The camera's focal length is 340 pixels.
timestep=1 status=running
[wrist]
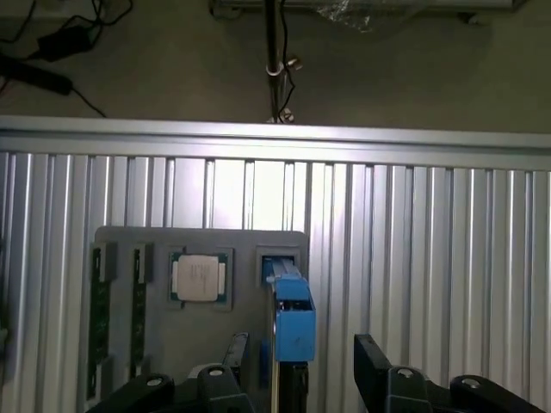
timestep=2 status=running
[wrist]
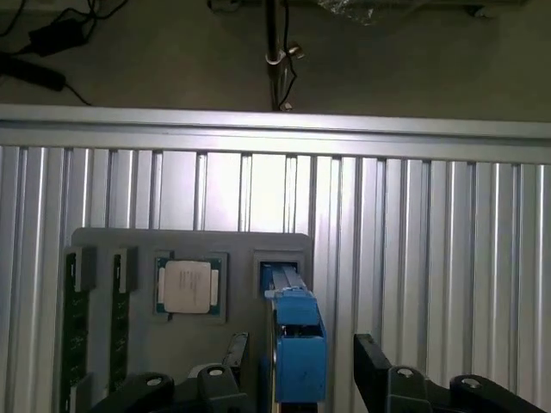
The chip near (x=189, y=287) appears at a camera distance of 27 centimetres.
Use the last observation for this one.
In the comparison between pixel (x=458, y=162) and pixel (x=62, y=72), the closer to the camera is pixel (x=458, y=162).
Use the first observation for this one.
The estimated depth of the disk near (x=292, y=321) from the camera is 17 centimetres.
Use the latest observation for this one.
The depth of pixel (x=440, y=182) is 30 centimetres.
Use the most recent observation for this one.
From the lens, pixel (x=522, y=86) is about 114 centimetres away.
